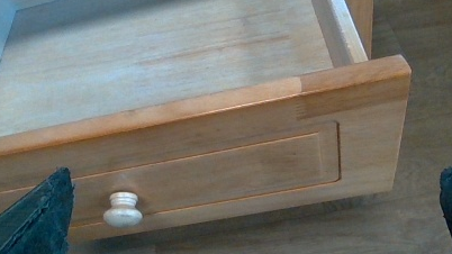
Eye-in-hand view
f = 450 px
Query: Is the pale knob at [123, 210] less than 20 inches from the gripper's fingertips? Return a boolean.
Result: True
